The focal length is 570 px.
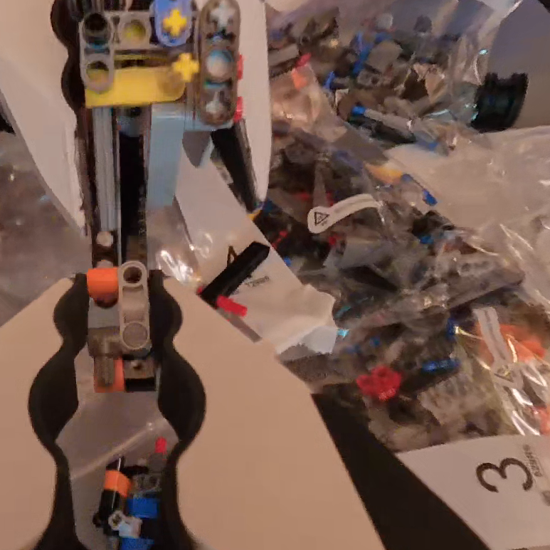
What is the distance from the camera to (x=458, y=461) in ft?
0.80

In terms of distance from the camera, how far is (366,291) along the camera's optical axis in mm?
270

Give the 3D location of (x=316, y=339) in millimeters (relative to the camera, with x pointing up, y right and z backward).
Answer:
(-28, 14, -246)

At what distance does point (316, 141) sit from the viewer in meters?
0.34

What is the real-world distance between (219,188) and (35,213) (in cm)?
11.6

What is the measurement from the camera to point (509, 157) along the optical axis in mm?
380

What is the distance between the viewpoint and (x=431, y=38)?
0.42 meters

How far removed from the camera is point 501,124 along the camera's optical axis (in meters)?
0.41

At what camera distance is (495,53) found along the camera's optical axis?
476 millimetres

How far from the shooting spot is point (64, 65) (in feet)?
0.48

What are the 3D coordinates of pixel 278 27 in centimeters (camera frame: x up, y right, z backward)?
(17.5, -0.5, -44.8)

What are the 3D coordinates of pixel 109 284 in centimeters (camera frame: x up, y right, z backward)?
(-0.2, -4.0, -13.3)

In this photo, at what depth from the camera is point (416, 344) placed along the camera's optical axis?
27.6cm
